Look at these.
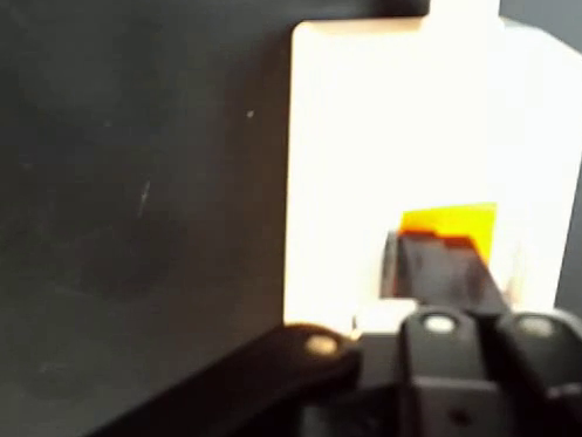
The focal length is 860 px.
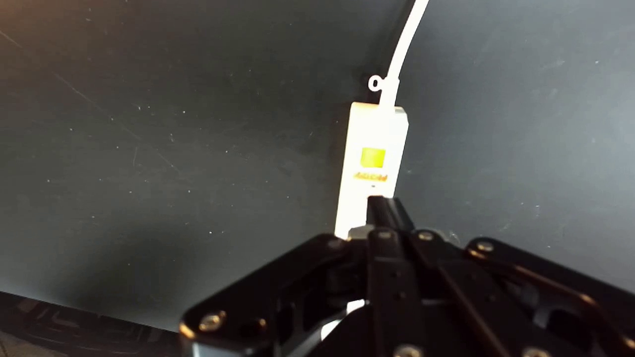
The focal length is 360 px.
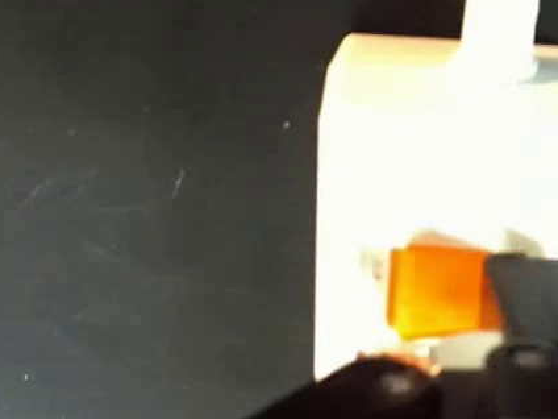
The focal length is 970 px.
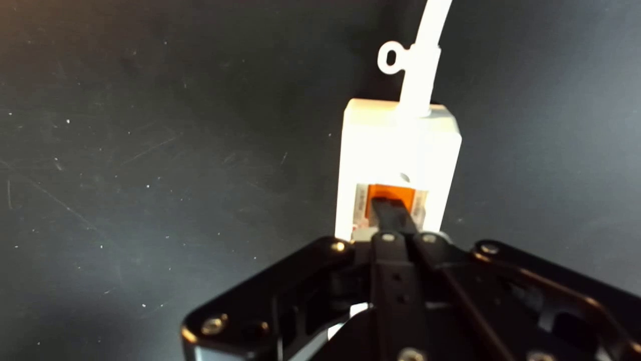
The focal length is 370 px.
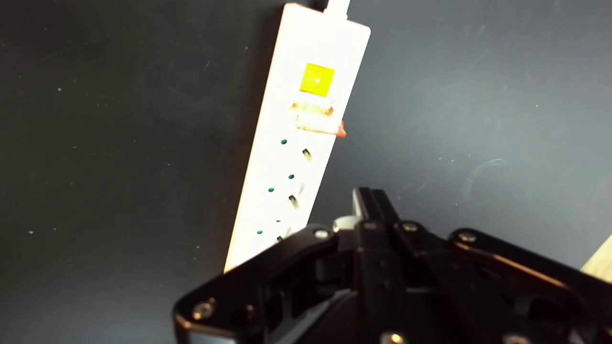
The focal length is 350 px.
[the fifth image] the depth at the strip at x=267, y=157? From where the picture was taken, the strip at x=267, y=157 is about 249 millimetres away.
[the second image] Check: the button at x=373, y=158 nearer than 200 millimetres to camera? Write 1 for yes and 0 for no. 0
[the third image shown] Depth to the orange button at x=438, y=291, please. From where the picture was taken, the orange button at x=438, y=291 is about 173 millimetres away.
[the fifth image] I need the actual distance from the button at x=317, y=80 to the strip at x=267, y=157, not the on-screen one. The distance of the button at x=317, y=80 from the strip at x=267, y=157 is about 65 millimetres.
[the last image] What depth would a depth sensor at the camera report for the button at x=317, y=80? Looking through the camera, the button at x=317, y=80 is about 222 millimetres away.
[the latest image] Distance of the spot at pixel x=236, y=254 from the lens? Judging by eye, the spot at pixel x=236, y=254 is 305 millimetres from the camera.
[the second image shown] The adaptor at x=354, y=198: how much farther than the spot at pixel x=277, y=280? Taking the spot at pixel x=277, y=280 as the reference, the adaptor at x=354, y=198 is farther away by 256 millimetres.
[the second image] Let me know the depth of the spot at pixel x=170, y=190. Along the camera's viewing axis, the spot at pixel x=170, y=190 is 412 millimetres out.
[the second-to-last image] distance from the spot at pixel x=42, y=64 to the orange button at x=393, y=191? The real-world distance between the spot at pixel x=42, y=64 and the orange button at x=393, y=191 is approximately 197 millimetres.
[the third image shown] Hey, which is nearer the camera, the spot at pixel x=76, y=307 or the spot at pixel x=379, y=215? Between the spot at pixel x=76, y=307 and the spot at pixel x=379, y=215, the one closer to the camera is the spot at pixel x=379, y=215.
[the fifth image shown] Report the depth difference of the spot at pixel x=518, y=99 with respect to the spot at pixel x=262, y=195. Relative to the camera, the spot at pixel x=518, y=99 is deeper than the spot at pixel x=262, y=195 by 73 millimetres.
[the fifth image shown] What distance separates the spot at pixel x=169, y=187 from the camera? From the lens, the spot at pixel x=169, y=187 is about 275 millimetres away.
